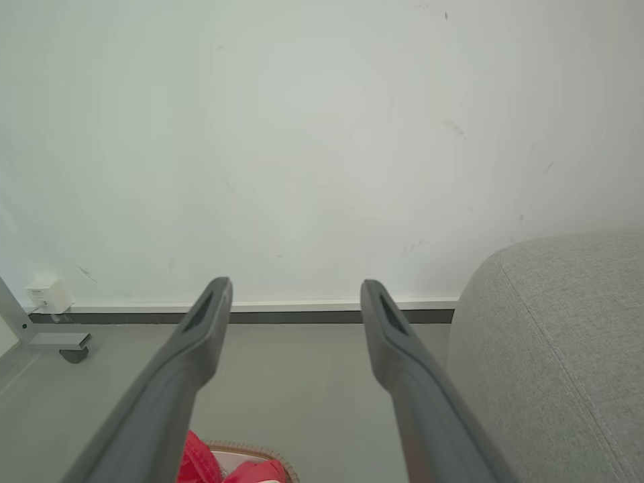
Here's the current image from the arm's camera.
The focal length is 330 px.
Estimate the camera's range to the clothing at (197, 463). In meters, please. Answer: 0.391
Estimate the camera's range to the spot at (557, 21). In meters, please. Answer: 0.492
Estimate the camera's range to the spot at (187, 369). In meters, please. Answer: 0.075
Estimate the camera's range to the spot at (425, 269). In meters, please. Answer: 0.711
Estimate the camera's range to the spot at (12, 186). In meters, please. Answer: 0.729
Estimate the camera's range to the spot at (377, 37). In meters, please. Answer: 0.529
